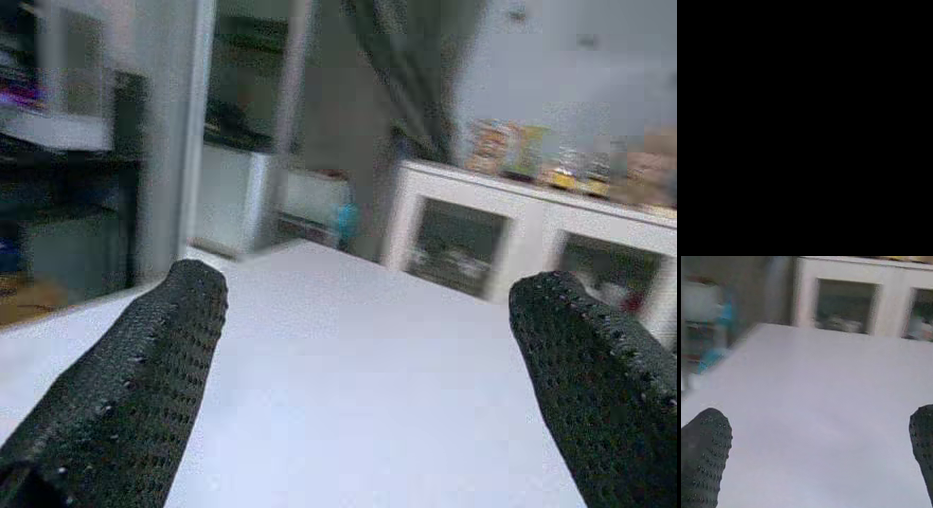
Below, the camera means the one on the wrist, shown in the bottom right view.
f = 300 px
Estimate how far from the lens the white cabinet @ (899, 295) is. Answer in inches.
About 40.4 inches.
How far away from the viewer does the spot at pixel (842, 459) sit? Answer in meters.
About 0.271 meters.
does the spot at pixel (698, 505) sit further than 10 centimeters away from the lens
No.
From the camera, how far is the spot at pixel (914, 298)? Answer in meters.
About 1.060 meters.
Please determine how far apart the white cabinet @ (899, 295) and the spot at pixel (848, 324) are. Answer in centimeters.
About 18.8 centimeters.
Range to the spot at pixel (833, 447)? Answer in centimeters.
About 28.8 centimeters.
